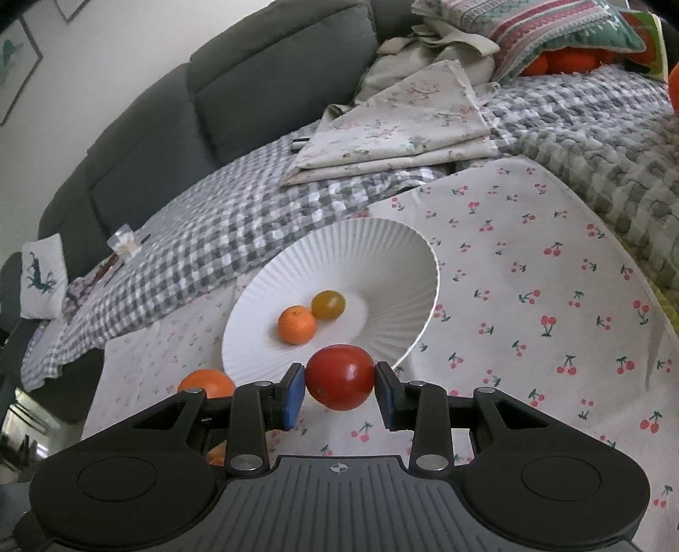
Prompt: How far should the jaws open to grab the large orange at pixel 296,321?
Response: approx. 0.036 meters

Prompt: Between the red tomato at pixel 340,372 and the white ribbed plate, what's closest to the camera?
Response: the red tomato

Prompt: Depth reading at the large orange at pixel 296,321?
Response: approx. 0.287 meters

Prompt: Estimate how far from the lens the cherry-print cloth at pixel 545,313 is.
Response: approx. 0.202 meters

